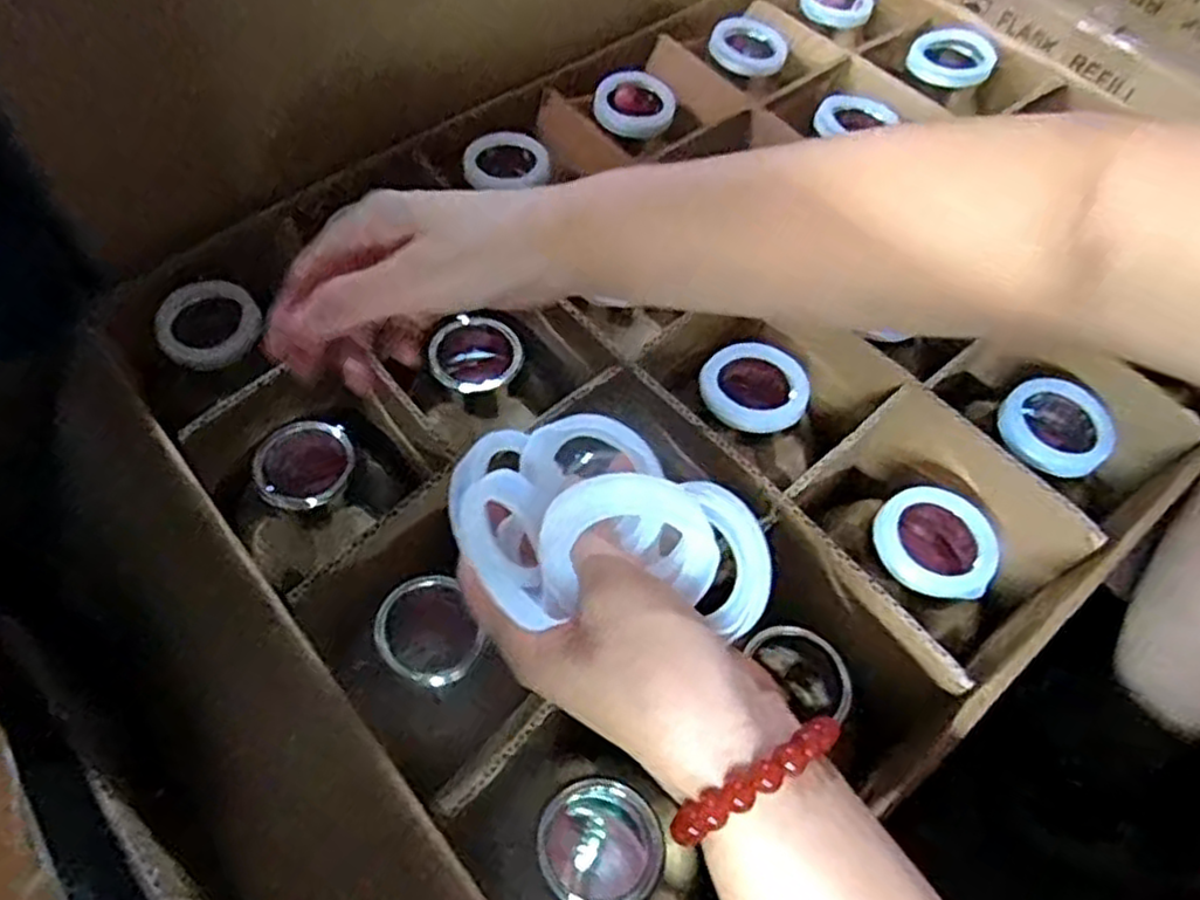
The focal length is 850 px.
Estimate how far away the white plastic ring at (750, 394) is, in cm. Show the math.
Endpoints: (698, 388), (810, 388)
Physical size ≈ 6.2 cm
Size in pixels = 810 - 698 = 112 px
Depth = focal length × physical size / size in pixels = 850 × 6.2 / 112 = 47.1 cm
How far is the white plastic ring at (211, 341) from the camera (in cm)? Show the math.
Endpoints: (153, 325), (263, 325)
Physical size ≈ 6.2 cm
Size in pixels = 263 - 153 = 110 px
Depth = focal length × physical size / size in pixels = 850 × 6.2 / 110 = 47.9 cm
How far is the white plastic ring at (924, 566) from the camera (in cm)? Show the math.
Endpoints: (871, 542), (999, 543)
Physical size ≈ 6.4 cm
Size in pixels = √((999 - 871)² + (543 - 542)²) = 128 px
Depth = focal length × physical size / size in pixels = 850 × 6.4 / 128 = 42.5 cm
